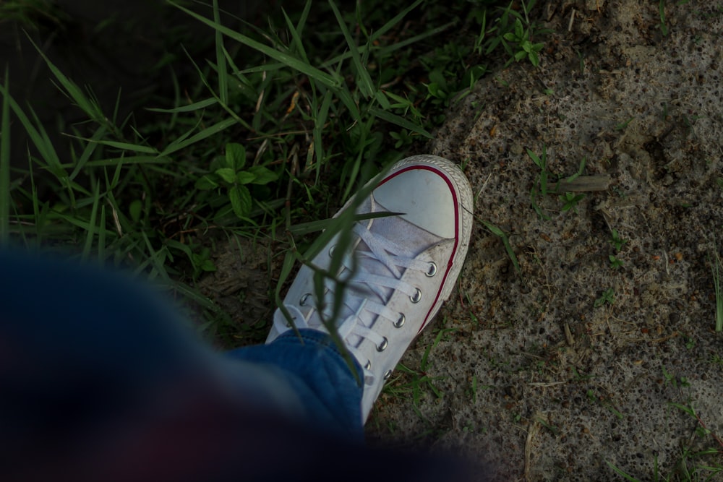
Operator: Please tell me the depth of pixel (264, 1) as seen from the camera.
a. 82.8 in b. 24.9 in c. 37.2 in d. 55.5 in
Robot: b
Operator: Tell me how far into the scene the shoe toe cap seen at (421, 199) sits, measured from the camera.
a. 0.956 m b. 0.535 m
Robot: b
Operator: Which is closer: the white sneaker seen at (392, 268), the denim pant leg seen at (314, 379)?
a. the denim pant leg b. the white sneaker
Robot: a
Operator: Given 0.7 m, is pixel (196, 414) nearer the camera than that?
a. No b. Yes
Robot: b
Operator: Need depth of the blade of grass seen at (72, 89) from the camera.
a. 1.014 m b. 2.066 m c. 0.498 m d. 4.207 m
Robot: c
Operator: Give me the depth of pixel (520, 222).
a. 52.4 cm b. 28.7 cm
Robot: a
